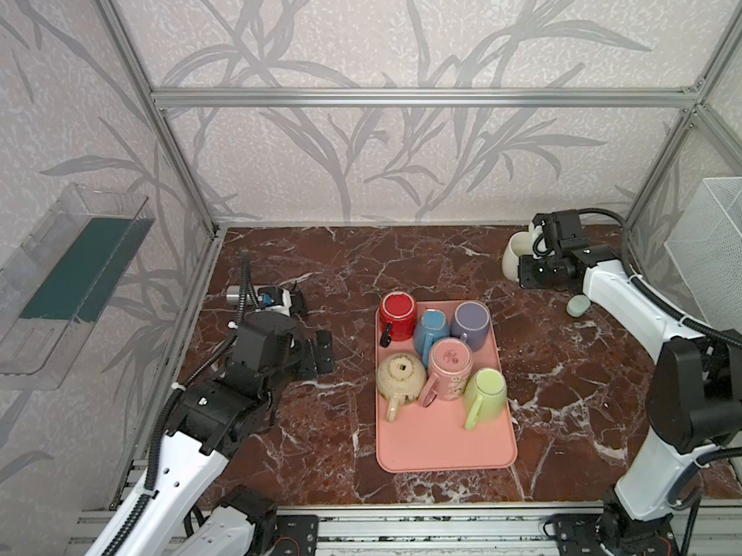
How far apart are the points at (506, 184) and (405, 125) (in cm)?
32.7
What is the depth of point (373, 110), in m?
1.02
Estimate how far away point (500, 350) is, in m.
0.99
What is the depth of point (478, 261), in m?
1.16
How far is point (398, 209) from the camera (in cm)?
124.9
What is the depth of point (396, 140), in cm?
108.3
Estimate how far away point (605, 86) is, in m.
0.98
